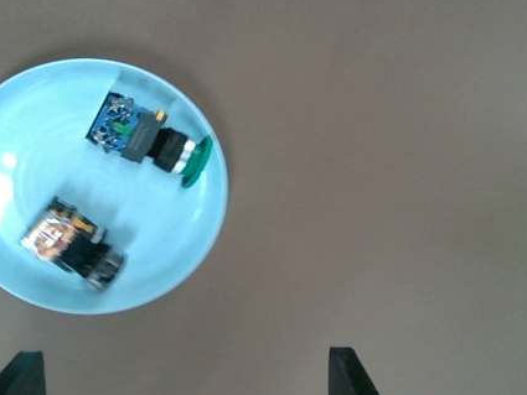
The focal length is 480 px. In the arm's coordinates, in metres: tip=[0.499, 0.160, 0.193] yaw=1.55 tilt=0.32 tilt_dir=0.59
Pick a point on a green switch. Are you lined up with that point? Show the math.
Green switch: at (144, 138)
Where the gripper would land: (154, 172)
Offset right in the picture ≈ -0.006 m
Offset up in the picture ≈ 0.034 m
Picture right, in the arm's axes = (cos(yaw), sin(yaw)) = (cos(1.55), sin(1.55)) = (0.021, 1.000)
Picture up, in the arm's axes = (-sin(yaw), cos(yaw)) = (-1.000, 0.021)
Move = offset right × picture right + offset up × picture up = -0.006 × (0.021, 1.000) + 0.034 × (-1.000, 0.021) = (-0.034, -0.005) m
New position = tip + move = (0.499, 0.160) + (-0.034, -0.005) = (0.465, 0.155) m
Distance to move = √((-0.034)² + (-0.005)²) = 0.034 m
Lined up (within 0.02 m)? 0.034 ≥ 0.02, so no
